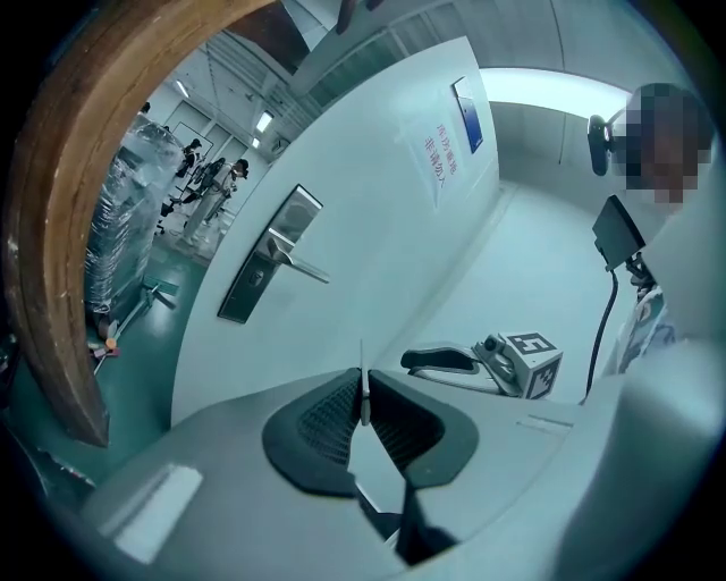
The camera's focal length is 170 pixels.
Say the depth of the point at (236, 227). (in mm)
About 264 millimetres from the camera.
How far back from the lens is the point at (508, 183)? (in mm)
787 millimetres or so.
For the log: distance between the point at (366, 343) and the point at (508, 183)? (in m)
Straight line: 1.286 metres.
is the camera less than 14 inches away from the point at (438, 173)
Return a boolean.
false
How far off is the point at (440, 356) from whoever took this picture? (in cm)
It's 21.0 centimetres away.
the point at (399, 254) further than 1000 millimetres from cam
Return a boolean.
false
